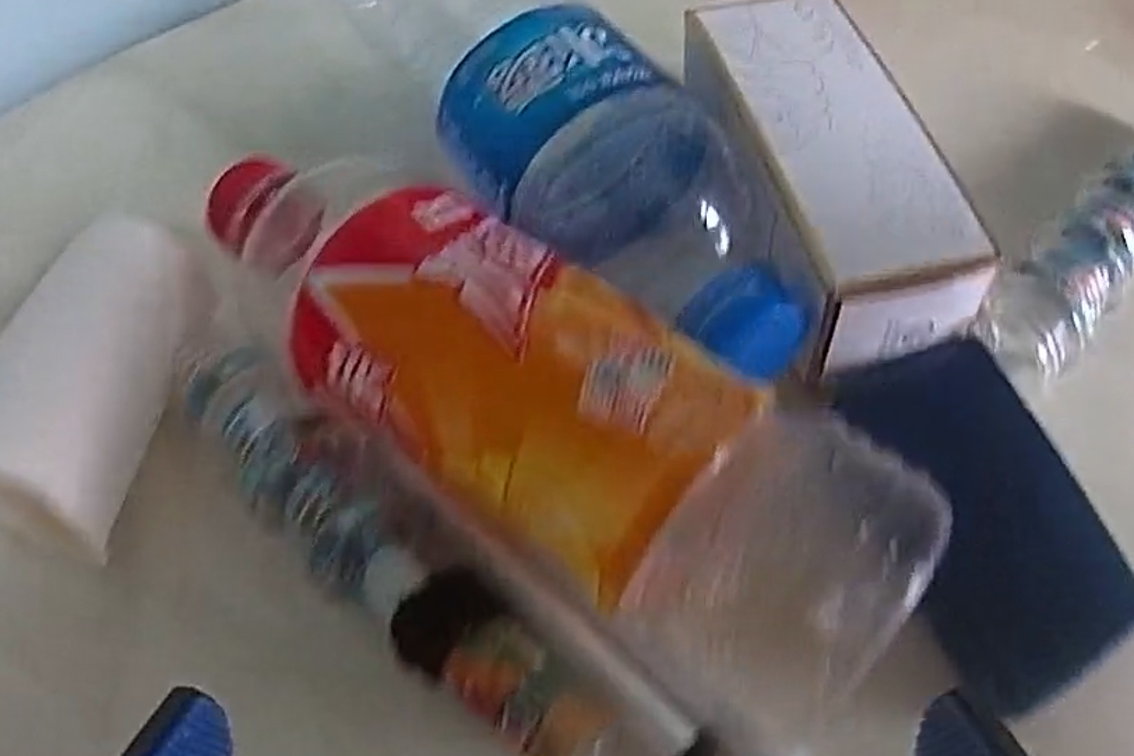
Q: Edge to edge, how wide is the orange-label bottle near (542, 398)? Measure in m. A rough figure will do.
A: 0.05
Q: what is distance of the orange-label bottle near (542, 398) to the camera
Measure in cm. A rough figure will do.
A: 17
